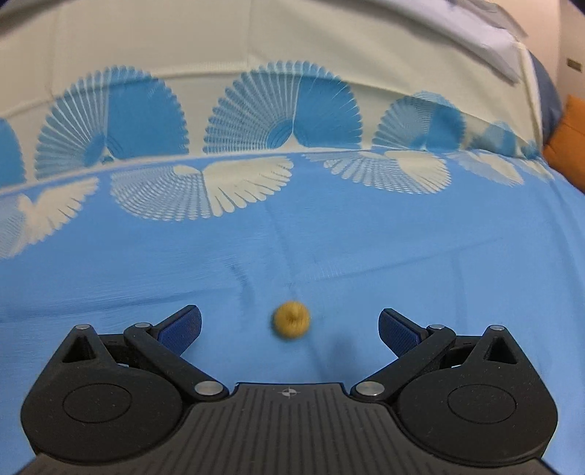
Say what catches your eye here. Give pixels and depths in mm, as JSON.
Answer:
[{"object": "small yellow fruit", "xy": [291, 319], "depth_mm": 178}]

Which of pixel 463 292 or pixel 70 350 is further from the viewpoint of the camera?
pixel 463 292

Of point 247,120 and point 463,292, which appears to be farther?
point 247,120

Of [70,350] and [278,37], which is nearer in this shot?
[70,350]

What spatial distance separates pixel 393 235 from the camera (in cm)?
27.7

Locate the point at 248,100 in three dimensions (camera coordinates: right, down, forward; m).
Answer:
(-0.066, -0.225, 0.379)

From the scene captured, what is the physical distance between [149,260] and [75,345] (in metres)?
0.176

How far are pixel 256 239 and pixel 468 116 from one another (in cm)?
59.5

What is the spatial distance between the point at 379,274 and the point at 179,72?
0.386 m

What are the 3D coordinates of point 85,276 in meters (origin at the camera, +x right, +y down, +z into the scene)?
(-0.199, 0.030, 0.209)

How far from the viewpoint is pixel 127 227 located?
26.8 centimetres

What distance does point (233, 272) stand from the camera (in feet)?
0.742

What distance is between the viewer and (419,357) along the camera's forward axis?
0.070 meters

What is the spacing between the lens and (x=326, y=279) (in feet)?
0.743

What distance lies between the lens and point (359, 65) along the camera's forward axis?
396 mm

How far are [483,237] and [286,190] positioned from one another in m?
0.263

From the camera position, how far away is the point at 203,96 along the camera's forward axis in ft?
1.165

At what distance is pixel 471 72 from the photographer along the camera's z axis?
45.2 cm
